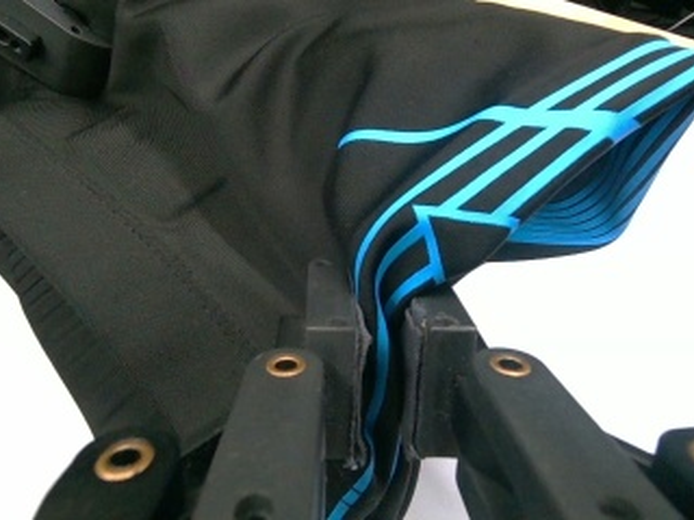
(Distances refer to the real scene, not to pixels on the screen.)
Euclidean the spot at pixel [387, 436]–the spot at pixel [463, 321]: 3 centimetres.
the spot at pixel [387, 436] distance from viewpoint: 9 centimetres.
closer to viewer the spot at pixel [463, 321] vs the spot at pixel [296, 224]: The spot at pixel [463, 321].
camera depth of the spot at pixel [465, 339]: 8 centimetres.
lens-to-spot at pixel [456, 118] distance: 10 centimetres.
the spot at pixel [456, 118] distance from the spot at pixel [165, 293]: 8 centimetres.
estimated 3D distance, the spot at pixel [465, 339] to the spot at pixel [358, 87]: 7 centimetres.
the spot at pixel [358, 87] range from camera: 11 centimetres.
